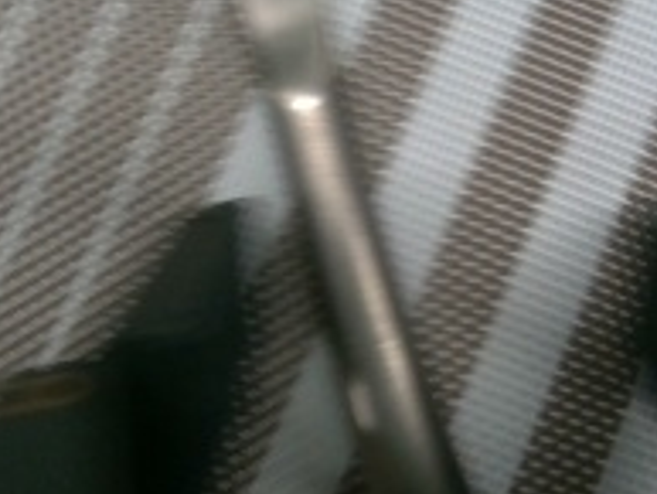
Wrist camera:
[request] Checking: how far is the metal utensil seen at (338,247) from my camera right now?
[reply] about 10.1 cm
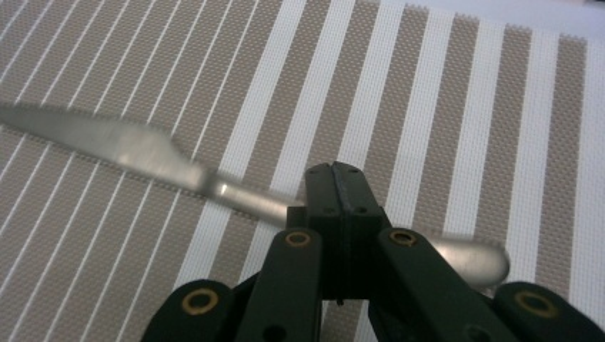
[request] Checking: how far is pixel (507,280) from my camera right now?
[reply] about 10.9 cm
